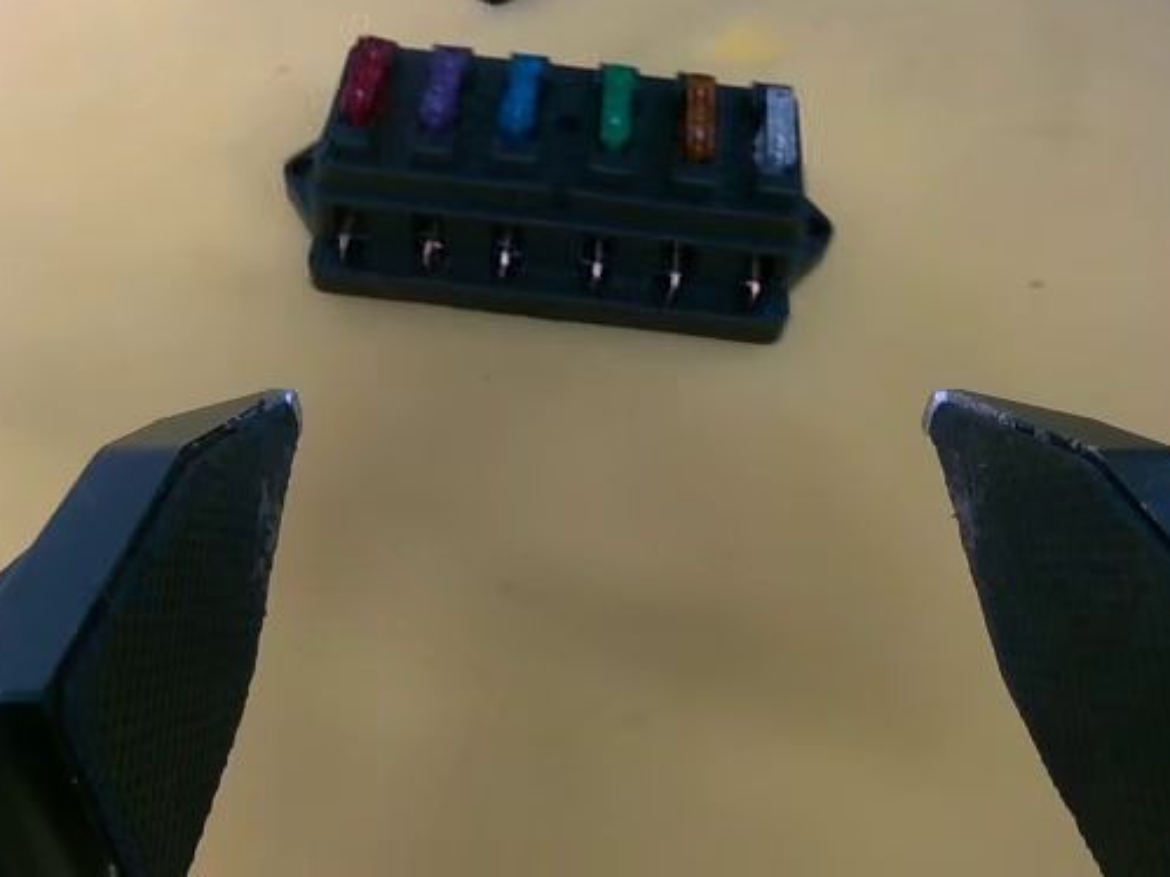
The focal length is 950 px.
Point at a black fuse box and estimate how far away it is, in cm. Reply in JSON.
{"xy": [524, 186], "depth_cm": 18.2}
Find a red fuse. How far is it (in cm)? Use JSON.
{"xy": [373, 52], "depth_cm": 19.5}
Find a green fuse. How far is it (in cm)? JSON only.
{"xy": [617, 80], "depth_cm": 19.0}
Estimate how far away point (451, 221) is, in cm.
18.8
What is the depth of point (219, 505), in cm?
7.9
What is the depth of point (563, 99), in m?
0.192
